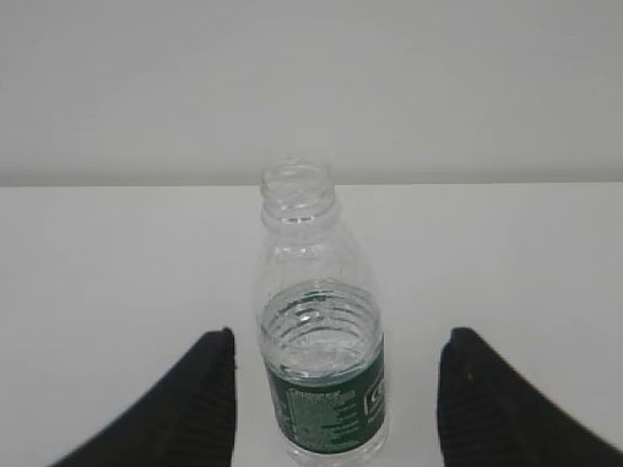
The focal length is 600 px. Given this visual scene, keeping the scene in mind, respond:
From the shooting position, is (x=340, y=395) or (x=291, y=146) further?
(x=291, y=146)

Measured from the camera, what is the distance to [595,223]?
45.3cm

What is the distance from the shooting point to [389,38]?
1.445 ft

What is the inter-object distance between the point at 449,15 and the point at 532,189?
0.162m

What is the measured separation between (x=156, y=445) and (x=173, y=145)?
477 millimetres

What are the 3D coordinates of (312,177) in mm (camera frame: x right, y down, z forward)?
(0, -23, 240)

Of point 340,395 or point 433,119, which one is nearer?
point 340,395

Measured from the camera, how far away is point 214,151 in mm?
533

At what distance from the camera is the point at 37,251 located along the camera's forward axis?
1.613ft

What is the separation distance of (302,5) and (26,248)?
29.0cm

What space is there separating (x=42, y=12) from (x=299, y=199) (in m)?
0.329

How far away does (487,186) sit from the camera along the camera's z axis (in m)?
0.501

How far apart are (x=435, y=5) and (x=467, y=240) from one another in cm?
17.2

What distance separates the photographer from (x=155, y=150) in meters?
0.538

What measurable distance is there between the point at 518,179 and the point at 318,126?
7.13 inches

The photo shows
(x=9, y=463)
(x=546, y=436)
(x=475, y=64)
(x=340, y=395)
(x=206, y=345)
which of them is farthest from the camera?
(x=475, y=64)

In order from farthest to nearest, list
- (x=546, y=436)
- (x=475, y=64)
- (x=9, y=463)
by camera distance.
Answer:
(x=475, y=64) → (x=9, y=463) → (x=546, y=436)

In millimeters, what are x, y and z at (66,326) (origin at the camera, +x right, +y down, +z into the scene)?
(-168, 64, 427)

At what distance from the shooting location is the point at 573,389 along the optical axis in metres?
0.346

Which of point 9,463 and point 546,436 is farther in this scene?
point 9,463

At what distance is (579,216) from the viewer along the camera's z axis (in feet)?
1.514

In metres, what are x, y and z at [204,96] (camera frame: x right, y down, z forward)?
(-0.087, -0.112, 0.494)

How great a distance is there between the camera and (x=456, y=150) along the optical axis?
1.658 feet
